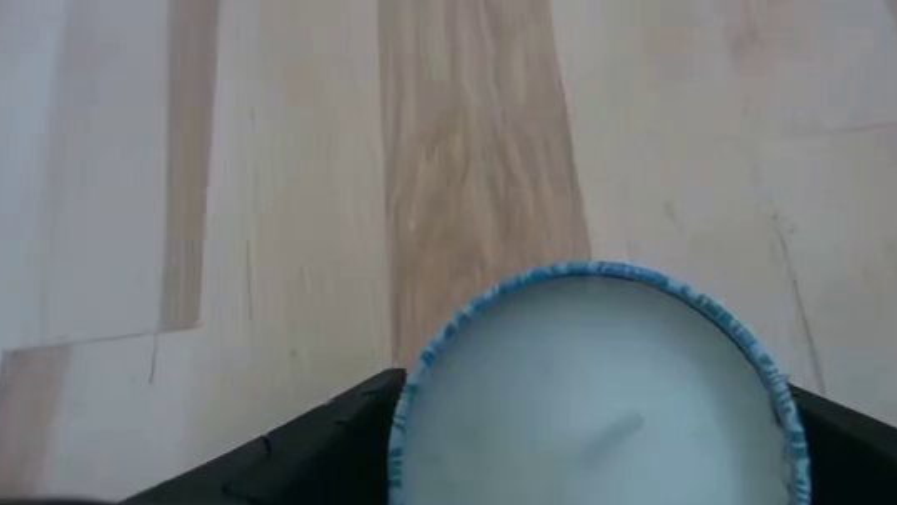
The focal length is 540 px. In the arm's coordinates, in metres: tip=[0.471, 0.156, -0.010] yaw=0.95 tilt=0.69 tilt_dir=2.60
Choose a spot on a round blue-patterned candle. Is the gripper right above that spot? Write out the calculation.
Round blue-patterned candle: at (596, 450)
Going straight down, the gripper lands at: (579, 393)
Error right in the picture ≈ 0.002 m
Error up in the picture ≈ -0.013 m
Picture right, in the arm's axes = (cos(yaw), sin(yaw)) = (cos(0.95), sin(0.95)) = (0.582, 0.813)
Picture up, in the arm's axes = (-sin(yaw), cos(yaw)) = (-0.813, 0.582)
Move = error right × picture right + error up × picture up = 0.002 × (0.582, 0.813) + (-0.013) × (-0.813, 0.582) = (0.012, -0.006) m
Target = tip + move = (0.471, 0.156) + (0.012, -0.006) = (0.483, 0.150) m
Distance to move = √(0.012² + (-0.006)²) = 0.013 m
Lined up (within 0.02 m)? 0.013 < 0.02, so yes
